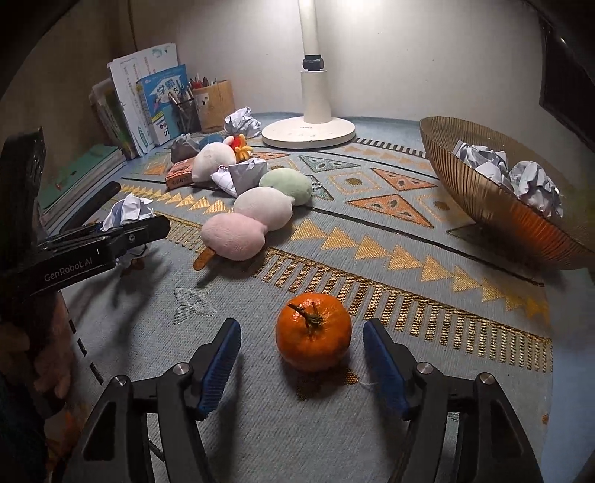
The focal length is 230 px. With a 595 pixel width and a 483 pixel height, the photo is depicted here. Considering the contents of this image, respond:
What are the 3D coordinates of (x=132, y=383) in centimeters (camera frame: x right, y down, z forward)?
(-6.5, 4.7, 6.2)

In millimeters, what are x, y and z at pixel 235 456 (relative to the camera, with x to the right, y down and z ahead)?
(-34, 102, 86)

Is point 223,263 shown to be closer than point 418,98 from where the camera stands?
Yes

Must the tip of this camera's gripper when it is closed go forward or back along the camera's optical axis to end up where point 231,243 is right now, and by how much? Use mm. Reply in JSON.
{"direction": "forward", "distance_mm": 26}

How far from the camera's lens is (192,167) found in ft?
0.814

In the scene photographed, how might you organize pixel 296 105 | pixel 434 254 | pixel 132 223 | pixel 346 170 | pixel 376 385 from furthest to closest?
pixel 296 105 > pixel 346 170 > pixel 434 254 > pixel 132 223 > pixel 376 385

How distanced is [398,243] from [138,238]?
198 mm

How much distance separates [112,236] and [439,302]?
22.4 cm

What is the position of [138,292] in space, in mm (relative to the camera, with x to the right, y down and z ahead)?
(-140, 25, 162)

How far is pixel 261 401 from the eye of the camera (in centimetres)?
10.8

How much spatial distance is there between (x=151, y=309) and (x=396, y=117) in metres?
0.463

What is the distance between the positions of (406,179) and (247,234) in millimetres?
198

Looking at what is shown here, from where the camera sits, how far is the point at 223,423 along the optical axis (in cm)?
9.9

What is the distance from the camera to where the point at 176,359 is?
0.125 meters

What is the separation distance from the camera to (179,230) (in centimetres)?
21.1

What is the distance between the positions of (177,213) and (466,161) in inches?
12.81

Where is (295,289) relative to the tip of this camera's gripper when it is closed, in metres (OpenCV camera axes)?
(-0.005, -0.019, 0.025)

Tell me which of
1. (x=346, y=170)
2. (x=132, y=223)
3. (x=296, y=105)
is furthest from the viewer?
(x=296, y=105)

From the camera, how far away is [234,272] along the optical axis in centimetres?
16.8

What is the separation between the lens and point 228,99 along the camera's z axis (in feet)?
1.321

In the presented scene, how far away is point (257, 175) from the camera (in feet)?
0.699

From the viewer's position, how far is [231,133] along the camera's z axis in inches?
15.07

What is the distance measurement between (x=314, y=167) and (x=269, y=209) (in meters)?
0.130

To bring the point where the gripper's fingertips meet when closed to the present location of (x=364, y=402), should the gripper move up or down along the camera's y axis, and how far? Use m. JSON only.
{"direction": "down", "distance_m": 0.037}

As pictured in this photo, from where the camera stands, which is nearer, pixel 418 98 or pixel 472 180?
pixel 472 180

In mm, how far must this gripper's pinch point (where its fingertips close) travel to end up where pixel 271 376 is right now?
34
